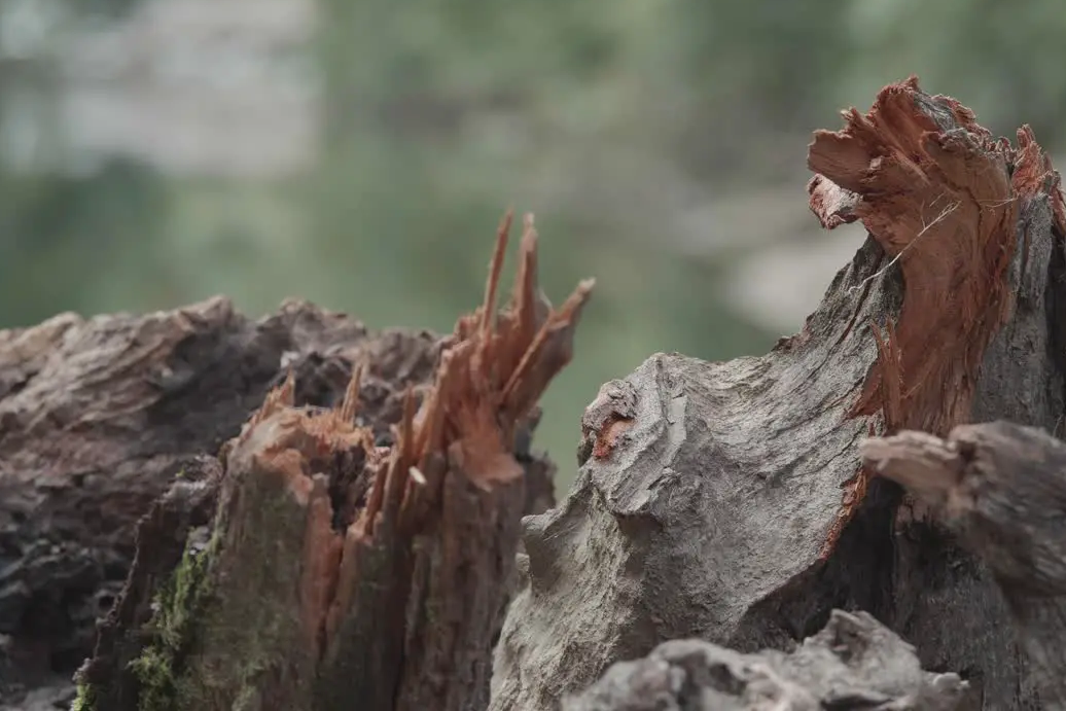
[request] Tell which is farther away: the light gray driftwood at (782, 674) or the splintered wood at (929, 241).
[reply] the splintered wood
